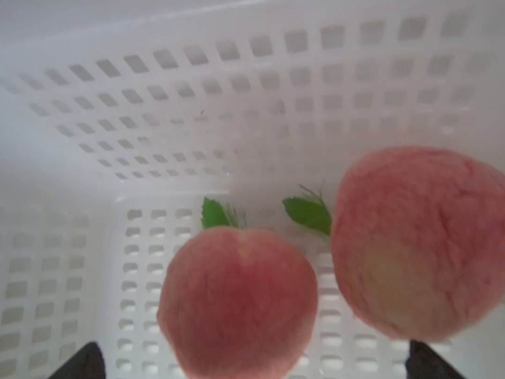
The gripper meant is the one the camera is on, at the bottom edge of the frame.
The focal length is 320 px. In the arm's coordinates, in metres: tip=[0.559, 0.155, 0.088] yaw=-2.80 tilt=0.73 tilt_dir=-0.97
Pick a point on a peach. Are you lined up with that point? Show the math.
Peach: pixel (237, 314)
Going straight down, the gripper lands at: (257, 355)
Offset right in the image ≈ -0.006 m
Offset up in the image ≈ 0.011 m
Image right, in the arm's axes = (cos(yaw), sin(yaw)) = (cos(-2.80), sin(-2.80)) = (-0.942, -0.335)
Image up, in the arm's axes = (-sin(yaw), cos(yaw)) = (0.335, -0.942)
Move = offset right * image right + offset up * image up = -0.006 * (-0.942, -0.335) + 0.011 * (0.335, -0.942) = (0.009, -0.008) m
New position = tip + move = (0.559, 0.155) + (0.009, -0.008) = (0.568, 0.147) m
Distance to move = sqrt(0.009^2 + (-0.008)^2) = 0.012 m
Lined up (within 0.02 m)? 0.012 < 0.02, so yes
